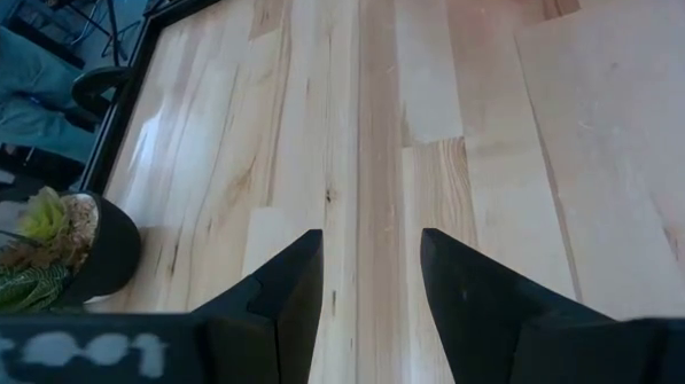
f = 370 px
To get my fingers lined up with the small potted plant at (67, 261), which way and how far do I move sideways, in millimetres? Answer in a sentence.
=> The horizontal offset in the image from the tool tip to the small potted plant at (67, 261) is 224 mm left.
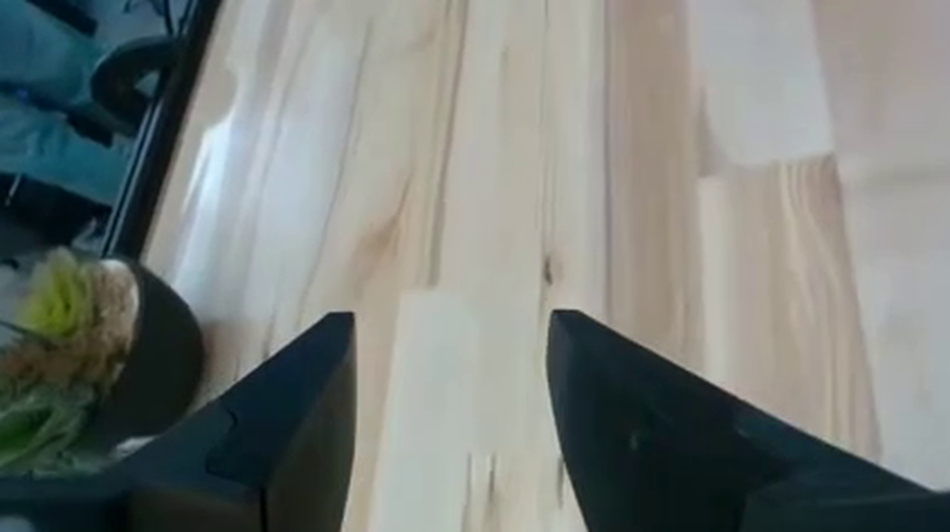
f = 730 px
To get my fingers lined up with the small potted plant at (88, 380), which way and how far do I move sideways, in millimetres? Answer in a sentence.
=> The horizontal offset in the image from the tool tip to the small potted plant at (88, 380) is 149 mm left.
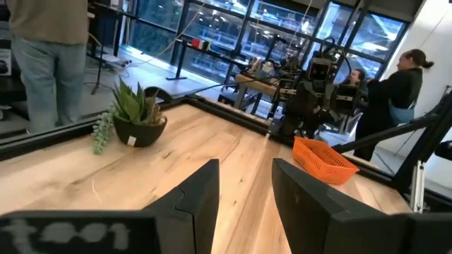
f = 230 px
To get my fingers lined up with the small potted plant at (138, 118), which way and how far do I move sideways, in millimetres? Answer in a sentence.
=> The horizontal offset in the image from the tool tip to the small potted plant at (138, 118) is 172 mm left.
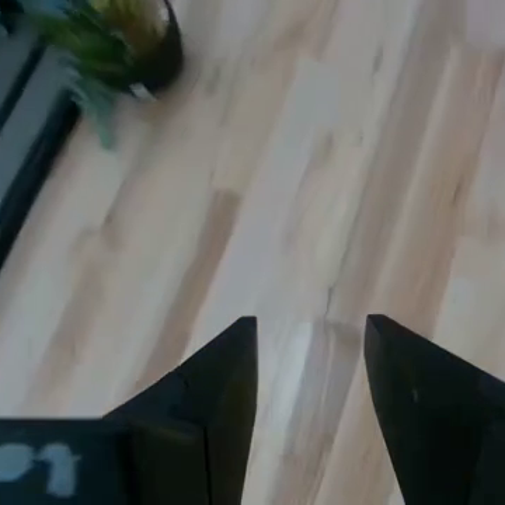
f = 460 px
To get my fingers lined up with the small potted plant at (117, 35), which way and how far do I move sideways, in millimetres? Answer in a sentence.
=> The horizontal offset in the image from the tool tip to the small potted plant at (117, 35) is 144 mm left.
